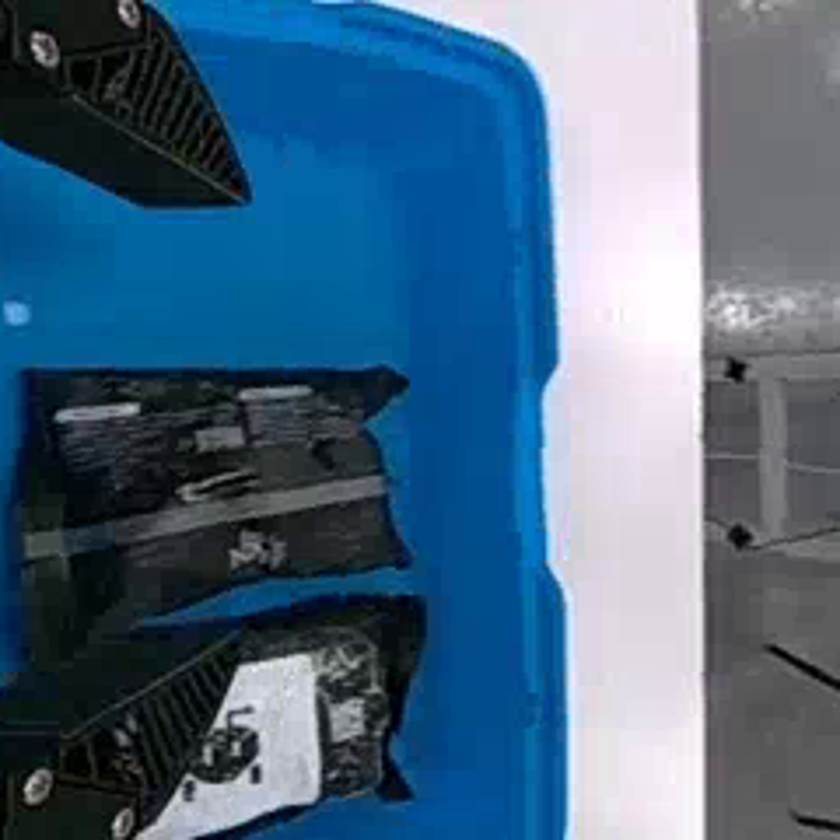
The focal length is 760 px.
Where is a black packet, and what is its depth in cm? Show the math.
Location: (204, 477)
Edge pixels: (22, 518), (389, 514)
Size in the image = sqrt((389 - 22)^2 + (518 - 514)^2) = 367 px
Physical size: about 12.5 cm
Depth = focal length * physical size / size in the image = 760 * 12.5 / 367 = 25.9 cm
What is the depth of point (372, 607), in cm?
30.2
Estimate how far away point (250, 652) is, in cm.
26.9
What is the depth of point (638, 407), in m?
0.435
